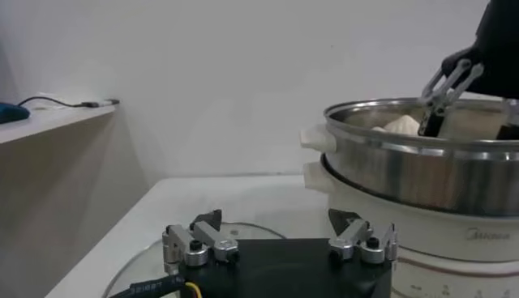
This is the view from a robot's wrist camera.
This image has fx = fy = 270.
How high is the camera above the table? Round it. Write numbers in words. twelve inches
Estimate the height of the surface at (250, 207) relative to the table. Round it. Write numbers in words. zero inches
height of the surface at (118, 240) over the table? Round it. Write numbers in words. zero inches
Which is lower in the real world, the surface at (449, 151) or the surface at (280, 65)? the surface at (449, 151)
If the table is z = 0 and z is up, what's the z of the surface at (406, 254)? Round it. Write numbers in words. three inches
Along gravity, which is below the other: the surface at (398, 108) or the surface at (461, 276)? the surface at (461, 276)
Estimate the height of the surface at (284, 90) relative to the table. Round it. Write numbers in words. nine inches
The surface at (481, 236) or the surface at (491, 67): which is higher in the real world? the surface at (491, 67)
